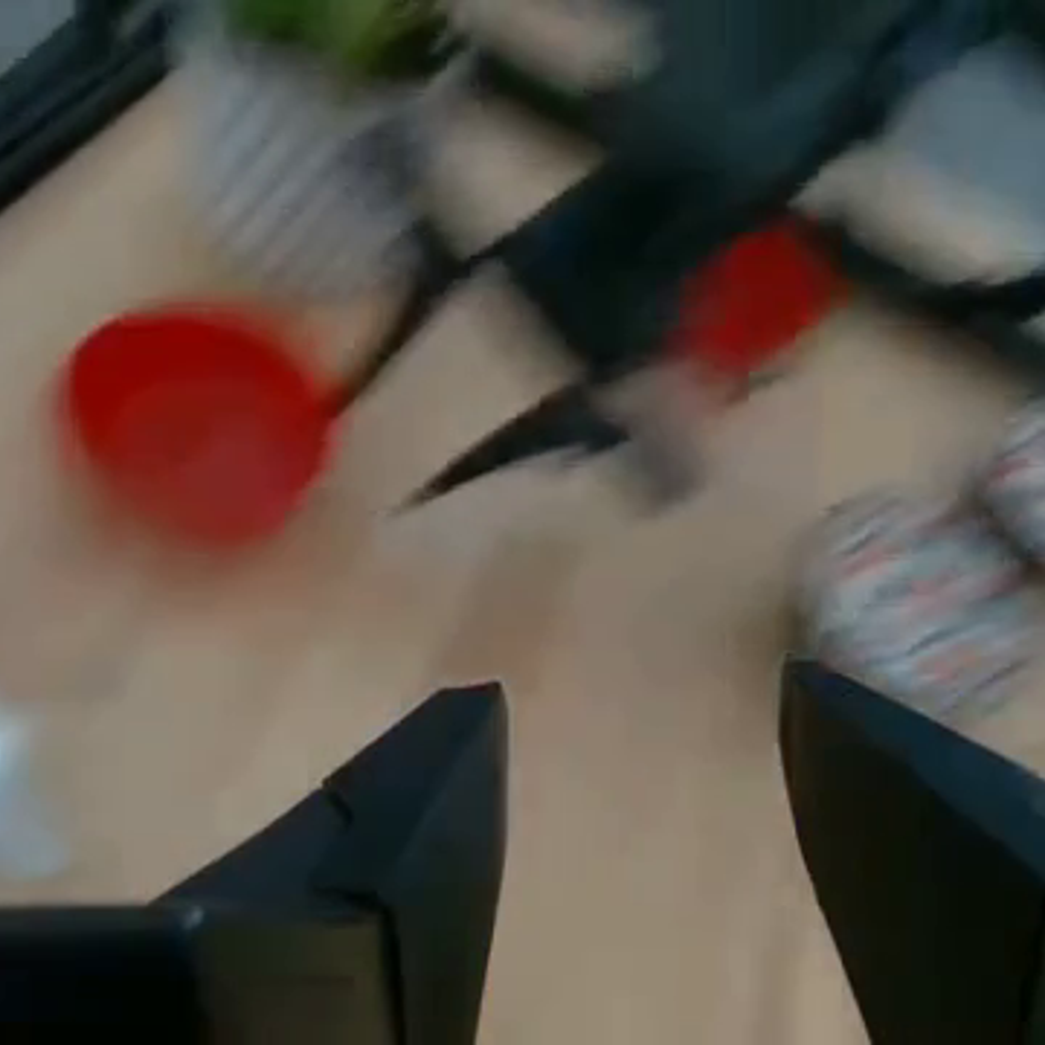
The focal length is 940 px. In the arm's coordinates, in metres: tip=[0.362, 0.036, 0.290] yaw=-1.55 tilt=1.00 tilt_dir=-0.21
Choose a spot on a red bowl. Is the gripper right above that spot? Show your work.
Red bowl: pixel (195, 404)
Spot straight below the gripper: (318, 1025)
Gap right in the picture ≈ -0.095 m
Gap up in the picture ≈ 0.266 m
Picture right, in the arm's axes = (cos(yaw), sin(yaw)) = (cos(-1.55), sin(-1.55)) = (0.021, -1.000)
Picture up, in the arm's axes = (-sin(yaw), cos(yaw)) = (1.000, 0.021)
Move = gap right × picture right + gap up × picture up = -0.095 × (0.021, -1.000) + 0.266 × (1.000, 0.021) = (0.264, 0.101) m
Target = tip + move = (0.362, 0.036) + (0.264, 0.101) = (0.626, 0.137) m
Length of the move = √(0.264² + 0.101²) = 0.283 m
Lined up (within 0.02 m)? 0.283 ≥ 0.02, so no
